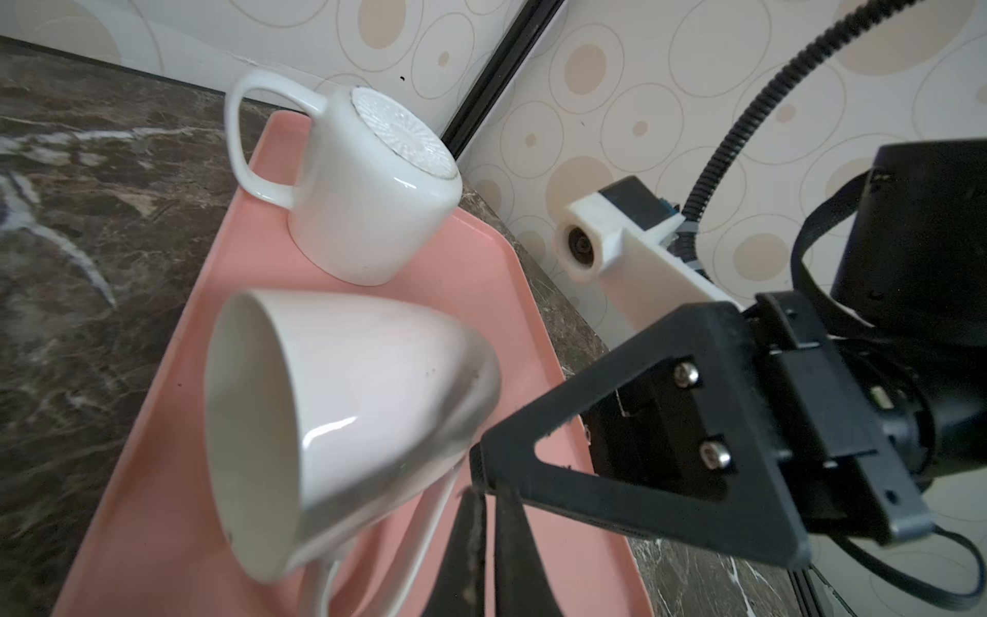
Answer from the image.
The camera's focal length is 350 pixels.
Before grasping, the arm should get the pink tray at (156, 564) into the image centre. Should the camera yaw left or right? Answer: left
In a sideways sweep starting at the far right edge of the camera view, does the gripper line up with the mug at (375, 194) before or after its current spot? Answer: after
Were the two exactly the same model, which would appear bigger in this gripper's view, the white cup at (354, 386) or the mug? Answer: the white cup
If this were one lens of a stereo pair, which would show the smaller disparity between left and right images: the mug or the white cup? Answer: the mug
